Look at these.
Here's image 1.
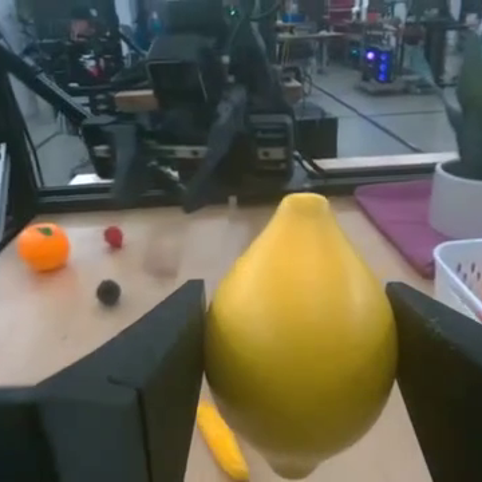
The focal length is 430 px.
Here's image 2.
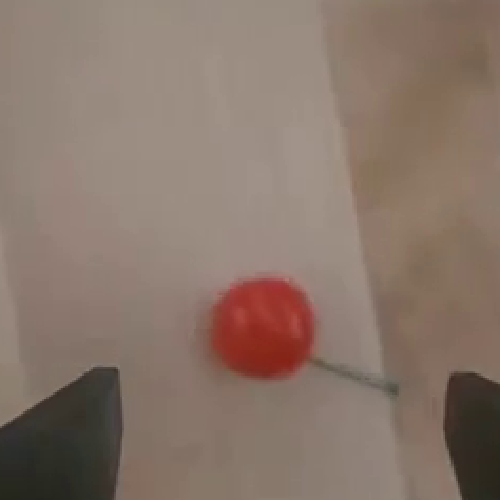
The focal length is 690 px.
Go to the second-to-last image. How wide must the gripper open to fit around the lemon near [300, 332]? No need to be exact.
Approx. 0.04 m

